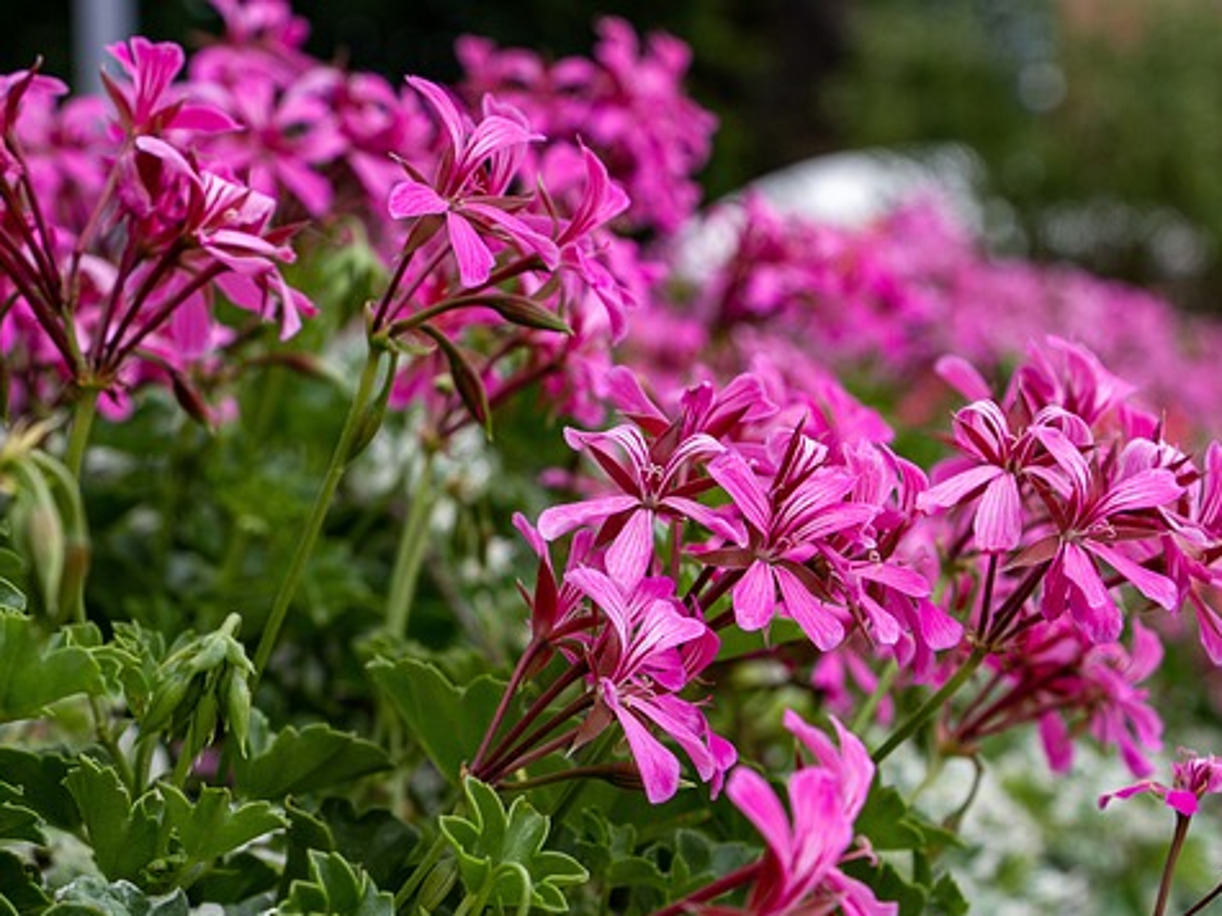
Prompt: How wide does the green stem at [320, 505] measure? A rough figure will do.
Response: about 3mm

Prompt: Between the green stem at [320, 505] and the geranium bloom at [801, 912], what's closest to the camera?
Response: the geranium bloom

